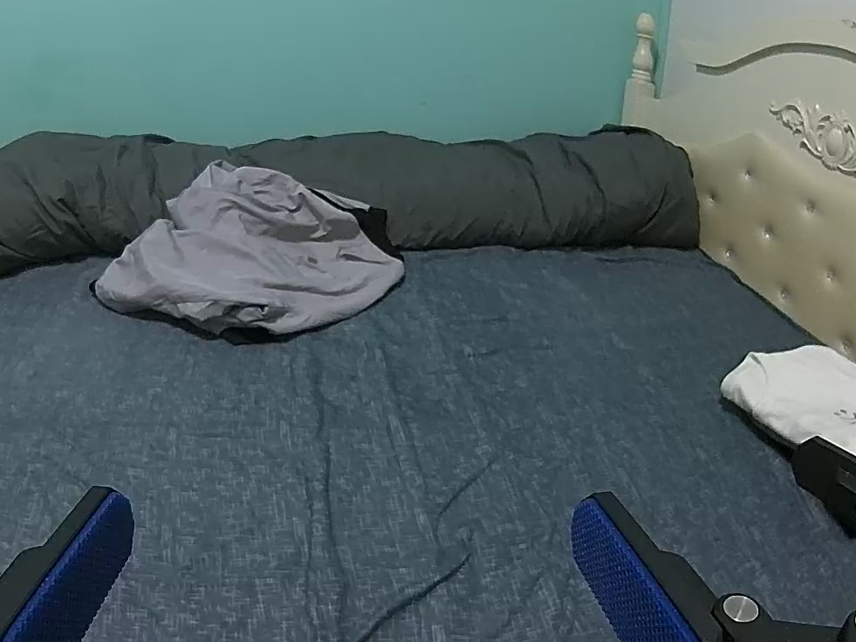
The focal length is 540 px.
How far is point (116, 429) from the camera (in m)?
0.62
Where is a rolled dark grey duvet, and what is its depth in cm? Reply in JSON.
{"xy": [407, 174], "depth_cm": 111.9}
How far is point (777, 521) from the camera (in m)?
0.50
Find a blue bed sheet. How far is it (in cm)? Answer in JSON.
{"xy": [306, 480], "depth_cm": 57.9}
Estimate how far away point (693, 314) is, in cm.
91.3
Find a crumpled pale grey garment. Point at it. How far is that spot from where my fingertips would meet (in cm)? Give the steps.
Where the fingertips would meet: pixel (349, 476), depth ≈ 13.1 cm
Crumpled pale grey garment: pixel (254, 253), depth ≈ 87.1 cm
Ahead = object depth − fingertip depth = 87.1 − 13.1 = 74.0 cm
Right of the fingertips ≈ -15.7 cm
Down from the fingertips ≈ -16.9 cm
Distance = √(ahead² + right² + down²) = √(74.0² + (-15.7)² + (-16.9)²) = 77.5 cm
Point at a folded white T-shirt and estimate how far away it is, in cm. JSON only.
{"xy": [812, 401], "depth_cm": 54.9}
